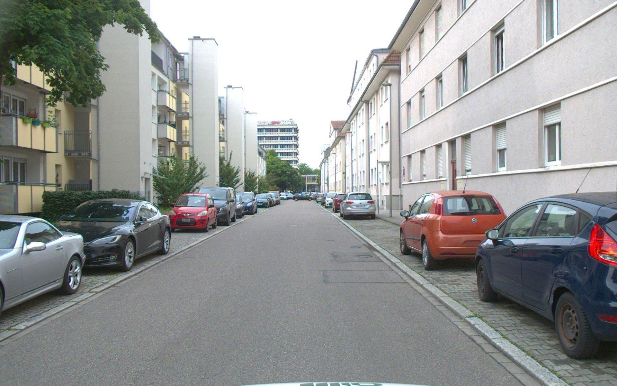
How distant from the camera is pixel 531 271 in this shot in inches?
223

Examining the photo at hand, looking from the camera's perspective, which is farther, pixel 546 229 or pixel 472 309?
pixel 472 309

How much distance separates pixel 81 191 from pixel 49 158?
7.29 ft

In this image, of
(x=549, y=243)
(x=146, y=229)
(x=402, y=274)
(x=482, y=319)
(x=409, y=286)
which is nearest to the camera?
(x=549, y=243)

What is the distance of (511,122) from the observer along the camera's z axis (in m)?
15.6

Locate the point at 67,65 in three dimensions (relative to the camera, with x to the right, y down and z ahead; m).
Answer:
(-6.10, -2.93, 12.85)

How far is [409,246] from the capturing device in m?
12.2

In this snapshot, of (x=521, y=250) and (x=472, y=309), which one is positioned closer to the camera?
(x=521, y=250)

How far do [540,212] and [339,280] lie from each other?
4.15 meters

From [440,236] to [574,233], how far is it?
4602 mm

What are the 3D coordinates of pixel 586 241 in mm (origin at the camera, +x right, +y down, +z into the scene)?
(2529, 454, 4805)

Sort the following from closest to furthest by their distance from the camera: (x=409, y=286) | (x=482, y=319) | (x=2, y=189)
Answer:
(x=482, y=319)
(x=409, y=286)
(x=2, y=189)

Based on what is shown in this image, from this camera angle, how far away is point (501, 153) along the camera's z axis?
56.1 ft

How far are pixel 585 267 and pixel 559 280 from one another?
41 cm

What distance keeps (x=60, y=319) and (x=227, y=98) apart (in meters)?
71.4

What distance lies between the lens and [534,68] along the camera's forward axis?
14023mm

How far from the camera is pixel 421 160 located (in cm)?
2773

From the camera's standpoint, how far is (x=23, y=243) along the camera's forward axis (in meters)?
7.29

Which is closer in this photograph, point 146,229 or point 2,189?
point 146,229

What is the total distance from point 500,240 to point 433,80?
19.1 metres

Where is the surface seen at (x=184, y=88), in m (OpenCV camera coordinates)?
(-13.61, -10.18, 54.59)

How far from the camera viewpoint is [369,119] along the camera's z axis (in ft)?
166

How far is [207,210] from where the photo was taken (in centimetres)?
2183
